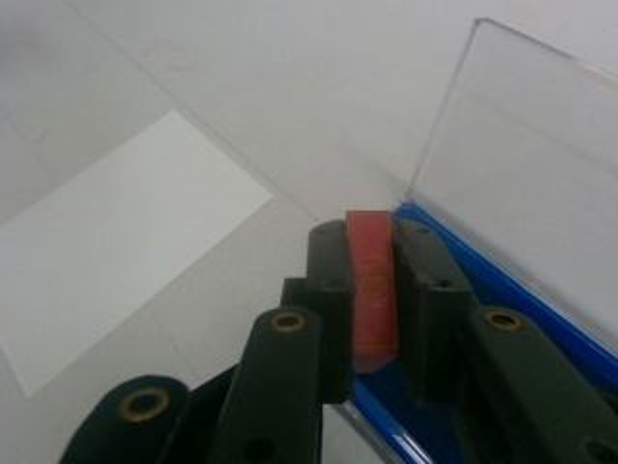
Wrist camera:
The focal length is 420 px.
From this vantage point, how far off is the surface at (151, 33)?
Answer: Around 33 centimeters.
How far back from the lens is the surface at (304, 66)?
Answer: Looks like 28 centimeters.
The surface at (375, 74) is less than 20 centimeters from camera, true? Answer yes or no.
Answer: no
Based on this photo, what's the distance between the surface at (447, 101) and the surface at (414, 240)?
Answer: It comes to 18 centimeters.
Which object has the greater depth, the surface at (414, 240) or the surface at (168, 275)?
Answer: It's the surface at (168, 275).
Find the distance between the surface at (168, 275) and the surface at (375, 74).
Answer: Around 18 centimeters, point to point.
